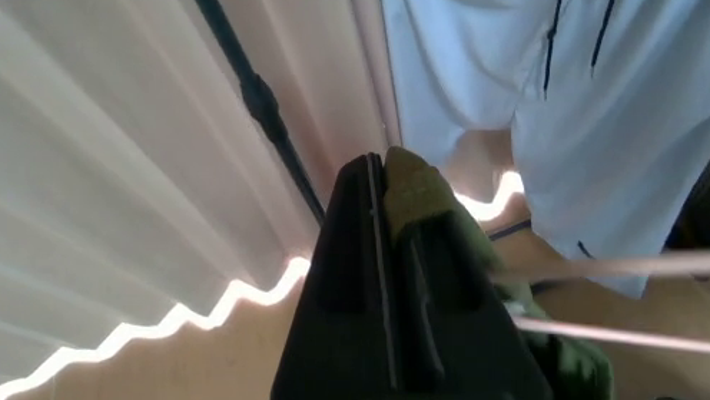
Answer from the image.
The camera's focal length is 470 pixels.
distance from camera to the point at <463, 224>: 4.1 in
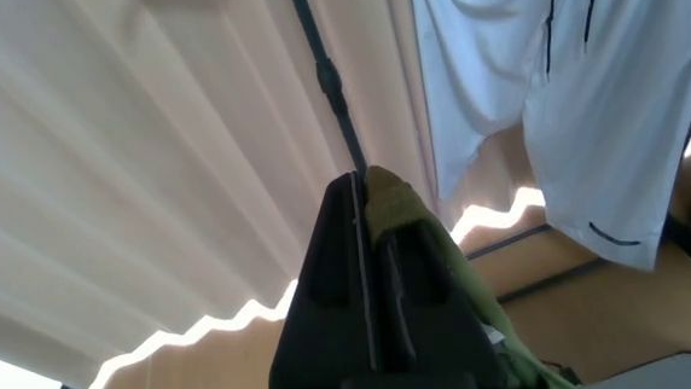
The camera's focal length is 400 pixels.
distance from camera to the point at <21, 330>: 43.7 in
